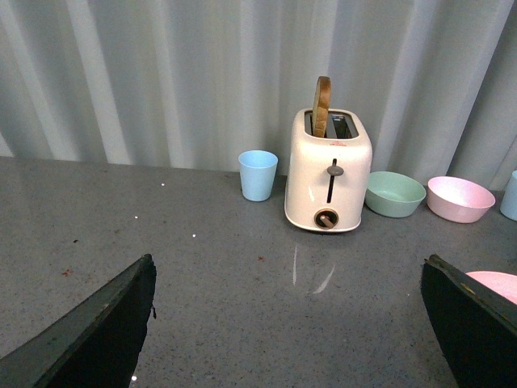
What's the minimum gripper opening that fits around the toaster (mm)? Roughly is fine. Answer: 125 millimeters
